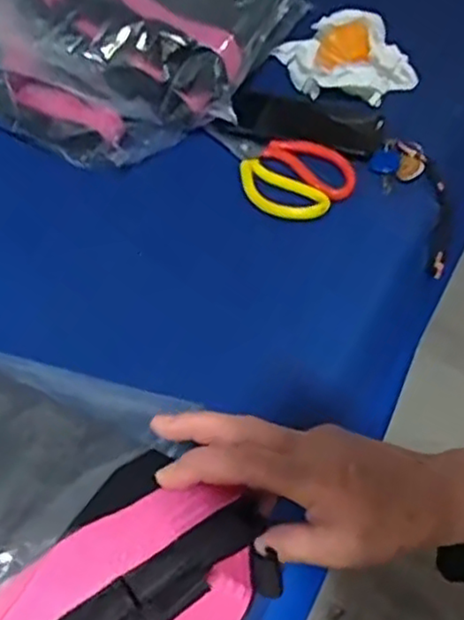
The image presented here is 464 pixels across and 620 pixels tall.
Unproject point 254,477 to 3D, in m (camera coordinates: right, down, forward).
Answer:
(0.012, 0.090, 0.361)

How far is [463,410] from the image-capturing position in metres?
1.431

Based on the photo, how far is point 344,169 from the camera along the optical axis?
2.381ft

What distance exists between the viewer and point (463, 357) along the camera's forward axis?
1459mm

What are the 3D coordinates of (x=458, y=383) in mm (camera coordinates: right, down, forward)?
(468, 155, 1419)

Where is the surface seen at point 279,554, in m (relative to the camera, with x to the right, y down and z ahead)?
(0.028, 0.144, 0.393)

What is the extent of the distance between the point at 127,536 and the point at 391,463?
0.154 m

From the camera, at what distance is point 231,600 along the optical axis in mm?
389

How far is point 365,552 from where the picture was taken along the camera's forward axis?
0.376m

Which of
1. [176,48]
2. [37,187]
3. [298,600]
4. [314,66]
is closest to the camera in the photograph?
[298,600]

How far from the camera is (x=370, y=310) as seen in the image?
0.860 meters

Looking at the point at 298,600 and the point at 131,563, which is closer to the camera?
the point at 131,563

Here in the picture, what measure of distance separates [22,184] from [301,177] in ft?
1.277

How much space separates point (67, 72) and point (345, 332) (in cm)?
44.4

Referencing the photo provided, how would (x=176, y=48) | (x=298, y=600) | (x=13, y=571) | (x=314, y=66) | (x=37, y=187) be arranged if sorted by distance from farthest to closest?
(x=37, y=187) → (x=314, y=66) → (x=176, y=48) → (x=298, y=600) → (x=13, y=571)

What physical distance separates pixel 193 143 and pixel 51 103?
15.3cm

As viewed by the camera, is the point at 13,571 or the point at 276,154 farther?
the point at 276,154

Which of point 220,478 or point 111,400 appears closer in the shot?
point 220,478

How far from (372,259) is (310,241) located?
74 mm

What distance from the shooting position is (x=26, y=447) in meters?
0.399

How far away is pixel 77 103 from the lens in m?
0.723

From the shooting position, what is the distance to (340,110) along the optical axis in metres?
0.814

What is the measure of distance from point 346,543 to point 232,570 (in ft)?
0.231
